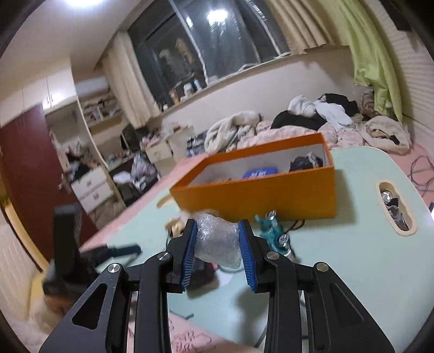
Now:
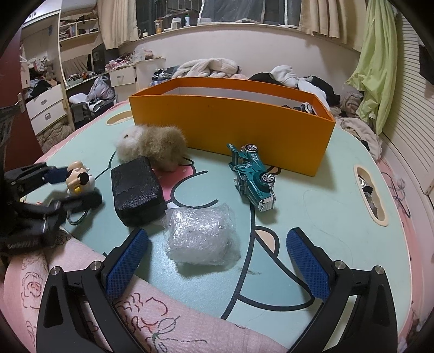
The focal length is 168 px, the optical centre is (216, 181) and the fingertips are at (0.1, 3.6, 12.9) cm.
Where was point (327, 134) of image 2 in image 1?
[330, 179]
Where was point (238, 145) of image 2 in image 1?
[263, 214]
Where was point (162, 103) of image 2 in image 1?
[197, 192]
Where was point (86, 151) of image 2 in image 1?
[142, 234]
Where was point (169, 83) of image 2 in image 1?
[199, 165]
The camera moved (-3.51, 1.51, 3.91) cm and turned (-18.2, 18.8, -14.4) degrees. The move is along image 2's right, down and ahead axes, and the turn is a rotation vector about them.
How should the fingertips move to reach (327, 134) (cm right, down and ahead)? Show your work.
In image 1: (330, 179)
Lens distortion: too large to triangulate
Depth ≈ 11.7 cm
Right of the camera ≈ 9.5 cm
Down from the camera ≈ -4.1 cm
From the fingertips = (right, down, depth) − fingertips = (9.5, -4.1, 11.7) − (0.1, 3.6, 12.9) = (9.4, -7.7, -1.2) cm
Is that point where the fingertips would close? no
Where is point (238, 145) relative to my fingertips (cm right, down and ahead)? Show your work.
In image 1: (263, 214)
Lens distortion: small
Corrected for the turn = (263, 214) rotated by (18.2, -18.8, 14.4) degrees = (204, 163)
Parallax in x = 204 − 238 = -34 px
Pixels from centre = 204 − 216 = -12 px
Depth = (focal length × move right − pixels from centre × move ahead) ÷ parallax = (168 × (-3.51) − (-12) × 3.91) ÷ (-34) = (-589.68 − (-46.92)) ÷ (-34) = -542.76 ÷ (-34) = 16.0 cm
Right of the camera = (x − centre x) × depth ÷ focal length = (238 − 216) × 16.0 ÷ 168 = 2.1 cm
Down from the camera = (y − centre y) × depth ÷ focal length = (145 − 181) × 16.0 ÷ 168 = -3.4 cm
From the fingertips = (right, down, depth) − fingertips = (2.1, -3.4, 16.0) − (0.1, 3.6, 12.9) = (2.0, -7.0, 3.1) cm
Is that point where the fingertips would close? no
